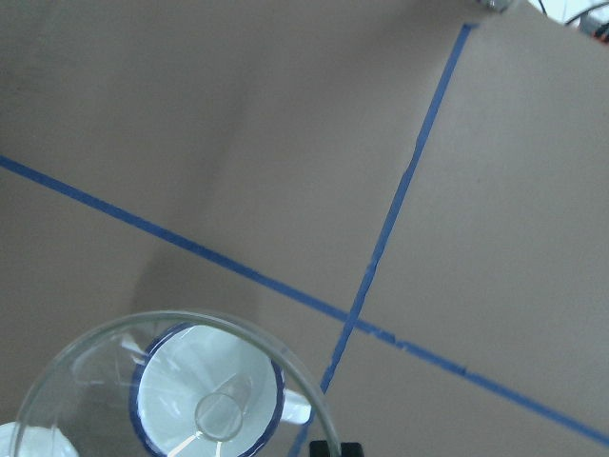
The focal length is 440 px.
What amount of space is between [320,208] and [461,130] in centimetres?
19.3

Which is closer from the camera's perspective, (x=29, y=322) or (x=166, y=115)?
(x=29, y=322)

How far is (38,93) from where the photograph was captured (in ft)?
1.424

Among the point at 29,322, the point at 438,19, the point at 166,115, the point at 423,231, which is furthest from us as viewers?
the point at 438,19

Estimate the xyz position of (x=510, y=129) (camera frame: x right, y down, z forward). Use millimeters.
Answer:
(242, -120, 522)

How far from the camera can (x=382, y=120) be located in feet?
1.628

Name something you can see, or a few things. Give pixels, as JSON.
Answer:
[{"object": "funnel", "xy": [106, 382]}]

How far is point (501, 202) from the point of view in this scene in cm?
50.6

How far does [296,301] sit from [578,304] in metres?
0.326

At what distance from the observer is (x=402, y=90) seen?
50.6cm

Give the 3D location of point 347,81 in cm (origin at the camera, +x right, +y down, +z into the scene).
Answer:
(4.8, -16.8, 49.7)

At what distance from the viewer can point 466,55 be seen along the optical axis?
0.524 m

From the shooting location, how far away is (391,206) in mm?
483

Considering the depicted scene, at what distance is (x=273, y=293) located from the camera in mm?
445

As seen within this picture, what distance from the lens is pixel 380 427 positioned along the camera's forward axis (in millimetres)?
442

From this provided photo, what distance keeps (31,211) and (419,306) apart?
39.4 centimetres

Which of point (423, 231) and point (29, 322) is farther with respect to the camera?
point (423, 231)

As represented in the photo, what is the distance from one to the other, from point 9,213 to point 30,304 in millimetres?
87
